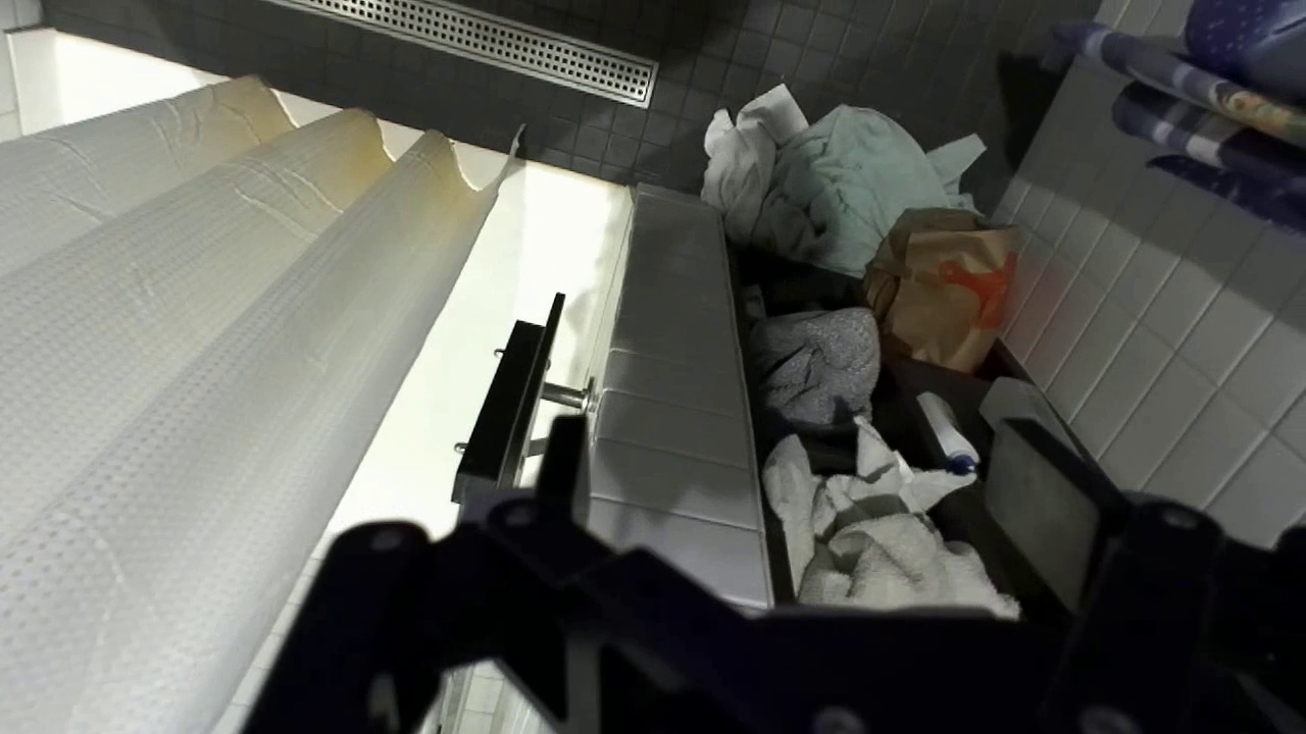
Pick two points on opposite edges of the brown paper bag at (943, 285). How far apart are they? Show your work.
Real size ≈ 21.1 cm
Edge pixels: (871, 262), (1007, 307)
Apparent size = √((1007 - 871)² + (307 - 262)²) = 143 px
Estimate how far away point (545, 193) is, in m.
1.234
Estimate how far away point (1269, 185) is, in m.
0.611
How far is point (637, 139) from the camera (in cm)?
119.3
